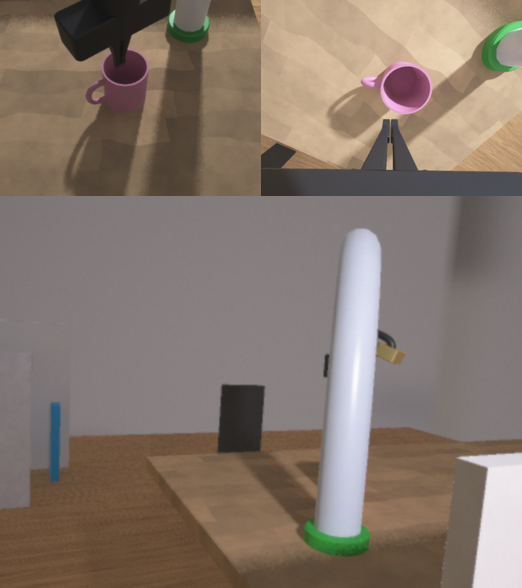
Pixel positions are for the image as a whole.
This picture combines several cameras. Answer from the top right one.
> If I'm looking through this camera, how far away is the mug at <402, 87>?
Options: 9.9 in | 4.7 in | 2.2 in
9.9 in
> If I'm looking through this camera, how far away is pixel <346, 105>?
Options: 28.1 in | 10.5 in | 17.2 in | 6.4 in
10.5 in
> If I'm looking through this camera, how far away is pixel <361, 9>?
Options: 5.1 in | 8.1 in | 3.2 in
8.1 in
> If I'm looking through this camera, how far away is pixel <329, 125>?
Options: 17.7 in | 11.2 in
11.2 in
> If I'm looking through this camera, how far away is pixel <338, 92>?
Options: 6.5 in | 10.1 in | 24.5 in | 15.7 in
10.1 in
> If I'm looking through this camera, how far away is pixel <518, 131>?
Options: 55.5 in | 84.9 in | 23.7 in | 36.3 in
55.5 in
